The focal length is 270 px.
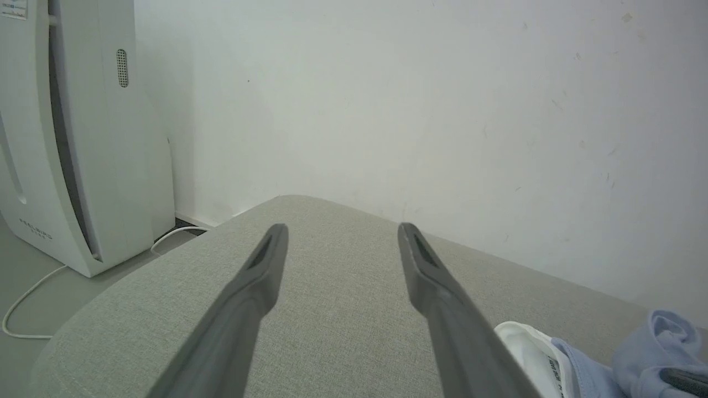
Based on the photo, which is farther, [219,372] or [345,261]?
[345,261]

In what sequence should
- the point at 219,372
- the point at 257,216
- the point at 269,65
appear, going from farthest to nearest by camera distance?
the point at 269,65 → the point at 257,216 → the point at 219,372

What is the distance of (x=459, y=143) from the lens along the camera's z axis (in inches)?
24.93

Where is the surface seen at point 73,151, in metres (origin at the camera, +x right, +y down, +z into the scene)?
(-0.641, -0.092, 0.607)

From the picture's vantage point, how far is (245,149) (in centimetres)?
83.1

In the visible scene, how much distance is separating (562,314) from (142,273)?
0.573m

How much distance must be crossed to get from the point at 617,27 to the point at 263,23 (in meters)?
0.757

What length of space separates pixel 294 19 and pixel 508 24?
0.474 metres

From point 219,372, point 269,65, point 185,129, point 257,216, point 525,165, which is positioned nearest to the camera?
point 219,372

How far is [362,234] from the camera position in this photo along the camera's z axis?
497 millimetres

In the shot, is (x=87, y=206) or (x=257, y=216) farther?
(x=87, y=206)

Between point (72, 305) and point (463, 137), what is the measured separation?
1061mm

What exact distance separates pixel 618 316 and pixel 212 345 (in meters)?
0.564

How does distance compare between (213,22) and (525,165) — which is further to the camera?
(213,22)

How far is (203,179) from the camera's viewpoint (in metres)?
0.932

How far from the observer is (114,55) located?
0.612 meters

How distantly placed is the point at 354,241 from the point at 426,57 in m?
0.432

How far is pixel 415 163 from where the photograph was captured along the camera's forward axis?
681 millimetres

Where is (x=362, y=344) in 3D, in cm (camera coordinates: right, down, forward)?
(1.2, 15.9, 28.1)

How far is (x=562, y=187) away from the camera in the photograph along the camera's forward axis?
23.35 inches

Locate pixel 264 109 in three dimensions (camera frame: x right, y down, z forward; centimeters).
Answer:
(-23.9, -22.8, 76.1)

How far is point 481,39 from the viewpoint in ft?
1.813

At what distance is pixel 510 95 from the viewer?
22.38 inches
